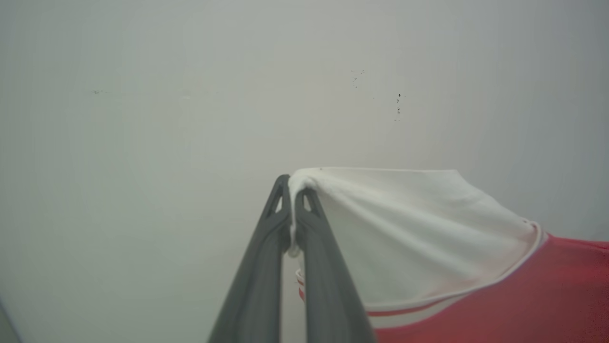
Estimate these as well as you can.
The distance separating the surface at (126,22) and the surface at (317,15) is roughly 12 inches.
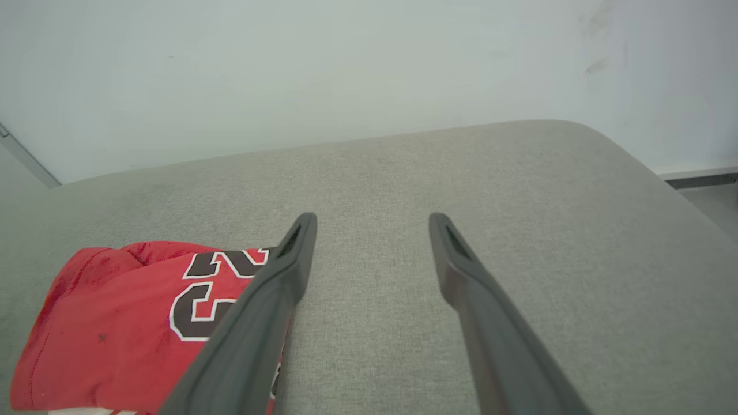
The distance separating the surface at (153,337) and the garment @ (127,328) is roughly 1 inch.
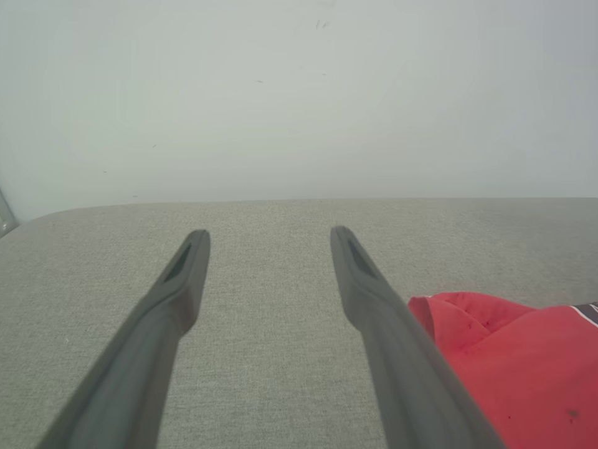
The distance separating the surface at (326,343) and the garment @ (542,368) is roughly 6 inches.
